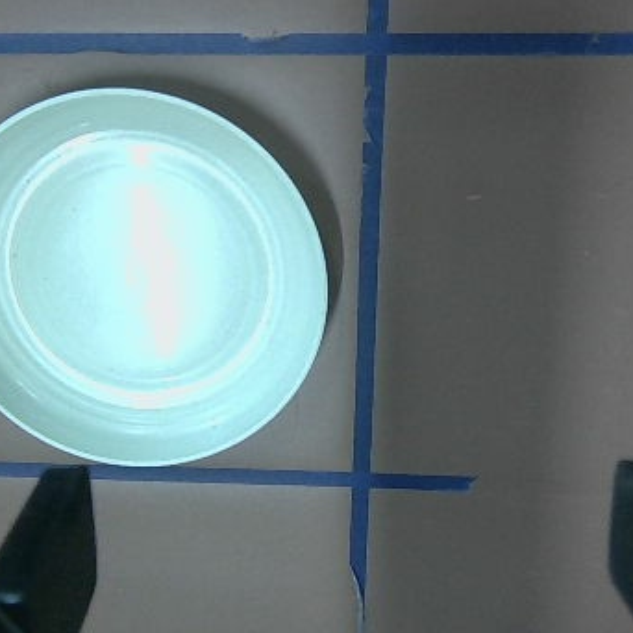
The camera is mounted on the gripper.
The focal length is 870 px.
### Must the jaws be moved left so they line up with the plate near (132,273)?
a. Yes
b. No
a

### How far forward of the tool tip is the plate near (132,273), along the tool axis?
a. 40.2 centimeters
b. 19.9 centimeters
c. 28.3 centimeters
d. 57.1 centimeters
c

